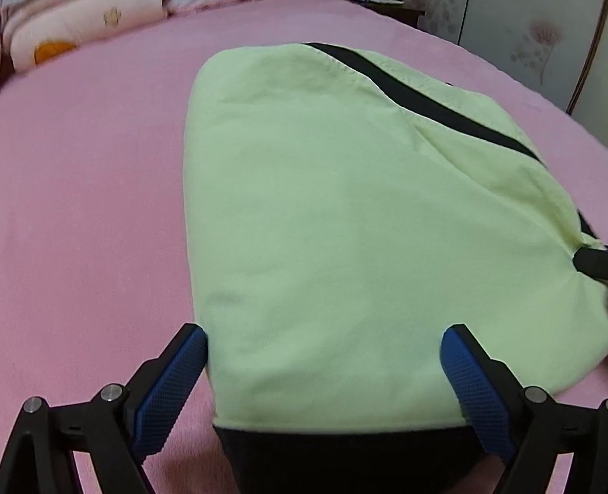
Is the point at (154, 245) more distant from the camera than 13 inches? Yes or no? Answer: No
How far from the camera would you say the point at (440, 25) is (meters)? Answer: 1.292
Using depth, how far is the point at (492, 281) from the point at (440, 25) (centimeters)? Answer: 178.9
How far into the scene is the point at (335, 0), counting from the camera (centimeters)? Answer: 99.8
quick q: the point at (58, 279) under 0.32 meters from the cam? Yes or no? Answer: Yes
